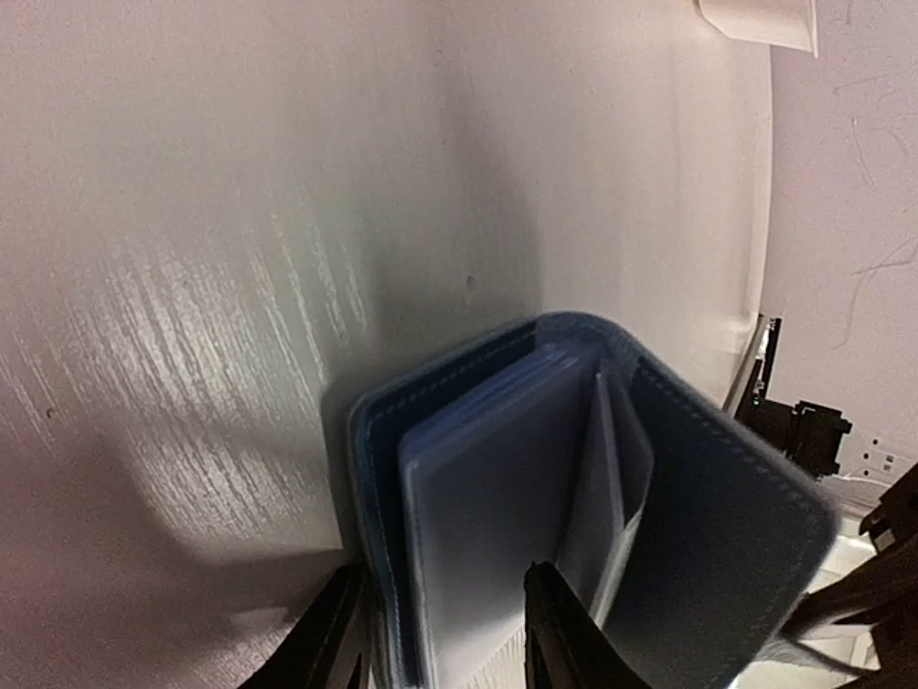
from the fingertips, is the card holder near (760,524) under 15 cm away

yes

